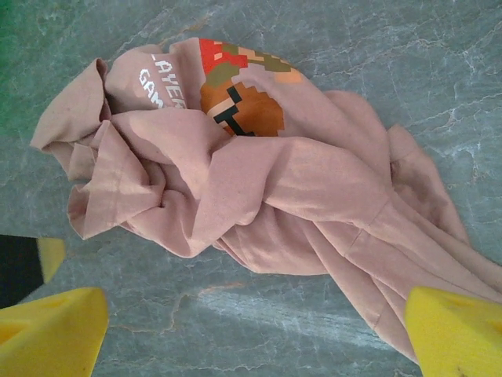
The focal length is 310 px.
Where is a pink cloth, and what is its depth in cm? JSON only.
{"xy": [340, 196], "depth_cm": 21.8}
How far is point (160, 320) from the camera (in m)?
0.34
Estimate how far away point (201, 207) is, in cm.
23.9
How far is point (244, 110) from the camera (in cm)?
24.6
